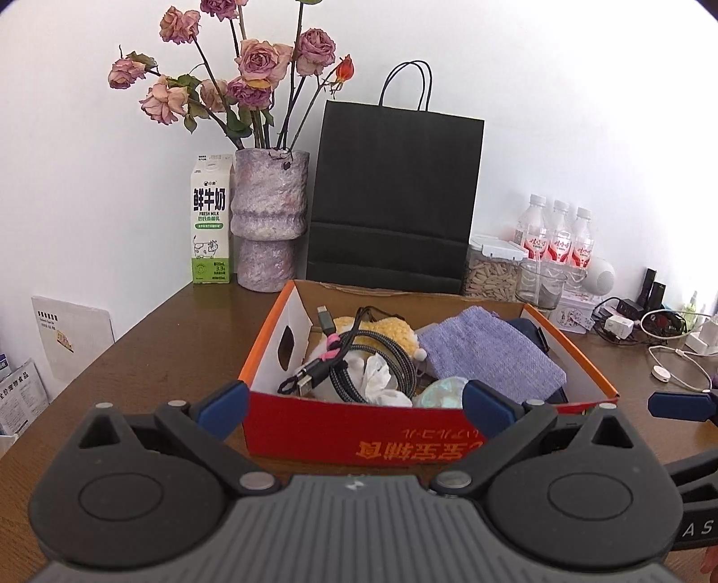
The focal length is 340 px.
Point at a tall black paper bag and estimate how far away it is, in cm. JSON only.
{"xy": [397, 175], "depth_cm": 48.5}
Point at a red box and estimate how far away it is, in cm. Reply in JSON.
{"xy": [290, 428], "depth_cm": 22.2}
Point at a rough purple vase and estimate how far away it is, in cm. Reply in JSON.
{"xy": [270, 179], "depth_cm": 47.8}
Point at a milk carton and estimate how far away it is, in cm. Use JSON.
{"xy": [210, 189], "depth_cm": 51.2}
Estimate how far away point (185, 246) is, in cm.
64.9
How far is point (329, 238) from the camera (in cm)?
52.3
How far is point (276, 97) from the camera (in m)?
0.53
